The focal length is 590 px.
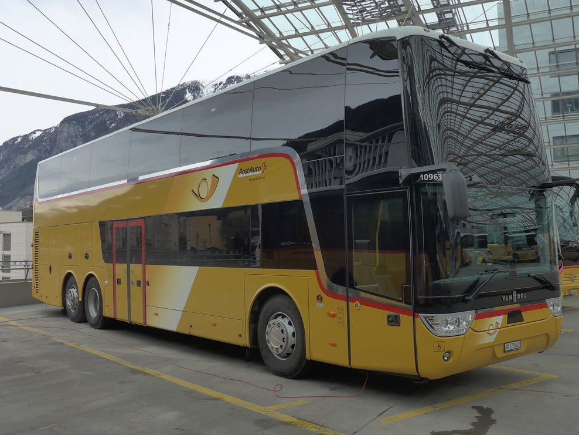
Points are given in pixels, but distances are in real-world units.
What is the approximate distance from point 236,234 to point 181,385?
7.14 feet

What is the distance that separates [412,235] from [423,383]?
2.07m

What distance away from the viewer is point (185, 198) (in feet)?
31.7

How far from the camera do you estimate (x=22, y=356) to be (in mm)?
9796

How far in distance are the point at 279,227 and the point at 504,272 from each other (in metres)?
2.78

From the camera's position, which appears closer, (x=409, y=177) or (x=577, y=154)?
(x=409, y=177)

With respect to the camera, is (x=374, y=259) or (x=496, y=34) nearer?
(x=374, y=259)

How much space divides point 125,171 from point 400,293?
278 inches

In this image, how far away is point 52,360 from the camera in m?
9.38

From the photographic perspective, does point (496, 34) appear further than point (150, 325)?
Yes

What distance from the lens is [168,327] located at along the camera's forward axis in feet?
33.4

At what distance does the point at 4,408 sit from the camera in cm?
657

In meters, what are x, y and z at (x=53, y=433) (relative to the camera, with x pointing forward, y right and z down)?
(5.62, -2.20, 2.01)

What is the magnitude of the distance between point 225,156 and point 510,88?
4001 millimetres

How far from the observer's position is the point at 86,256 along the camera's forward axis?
13.1 meters

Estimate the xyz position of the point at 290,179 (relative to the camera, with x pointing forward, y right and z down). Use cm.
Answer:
(755, 1, -48)

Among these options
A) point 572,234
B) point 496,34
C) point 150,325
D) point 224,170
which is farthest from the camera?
point 496,34

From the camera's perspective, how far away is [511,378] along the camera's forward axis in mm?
7515

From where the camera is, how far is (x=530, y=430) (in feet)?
17.6

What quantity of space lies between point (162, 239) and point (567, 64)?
2758cm

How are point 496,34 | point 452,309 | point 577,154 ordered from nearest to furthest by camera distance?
point 452,309
point 496,34
point 577,154

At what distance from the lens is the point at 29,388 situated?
294 inches

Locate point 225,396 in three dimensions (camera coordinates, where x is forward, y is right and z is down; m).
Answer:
(6.86, -0.73, 2.04)
